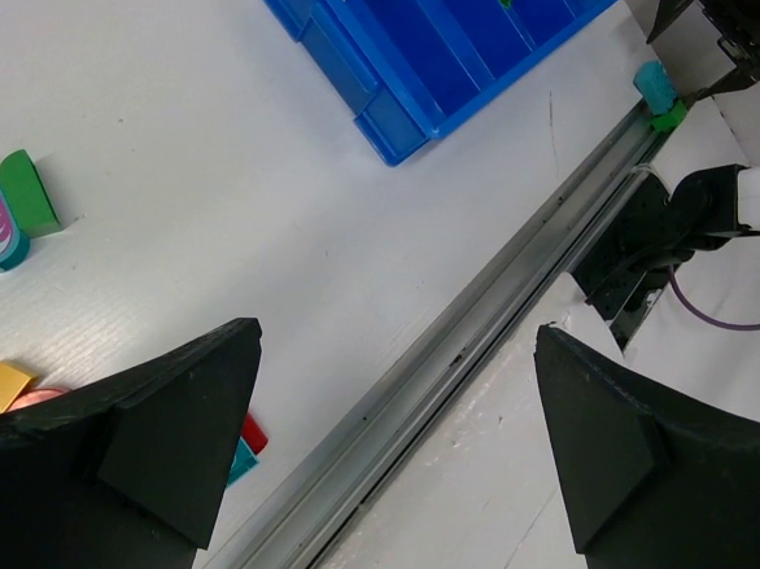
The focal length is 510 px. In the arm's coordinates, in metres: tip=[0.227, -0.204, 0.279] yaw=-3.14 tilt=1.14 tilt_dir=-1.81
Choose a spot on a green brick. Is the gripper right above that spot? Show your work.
Green brick: at (21, 183)
Spot straight below the gripper: (242, 360)
Offset right in the image ~ -0.144 m
Offset up in the image ~ 0.102 m
Image right, in the arm's axes = (cos(yaw), sin(yaw)) = (cos(-3.14), sin(-3.14)) = (-1.000, -0.002)
Image up, in the arm's axes = (-sin(yaw), cos(yaw)) = (0.002, -1.000)
Move = offset right * image right + offset up * image up = -0.144 * (-1.000, -0.002) + 0.102 * (0.002, -1.000) = (0.144, -0.102) m
Target = tip + move = (0.227, -0.204) + (0.144, -0.102) = (0.371, -0.306) m
Length of the move = sqrt(0.144**2 + (-0.102)**2) = 0.176 m
Lined up (within 0.02 m)? 0.176 >= 0.02, so no
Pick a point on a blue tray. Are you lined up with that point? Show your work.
Blue tray: at (419, 43)
Spot straight below the gripper: (242, 360)
Offset right in the image ~ 0.125 m
Offset up in the image ~ 0.283 m
Image right, in the arm's axes = (cos(yaw), sin(yaw)) = (cos(-3.14), sin(-3.14)) = (-1.000, -0.002)
Image up, in the arm's axes = (-sin(yaw), cos(yaw)) = (0.002, -1.000)
Move = offset right * image right + offset up * image up = 0.125 * (-1.000, -0.002) + 0.283 * (0.002, -1.000) = (-0.124, -0.283) m
Target = tip + move = (0.227, -0.204) + (-0.124, -0.283) = (0.103, -0.487) m
Length of the move = sqrt((-0.124)**2 + (-0.283)**2) = 0.309 m
Lined up (within 0.02 m)? 0.309 >= 0.02, so no
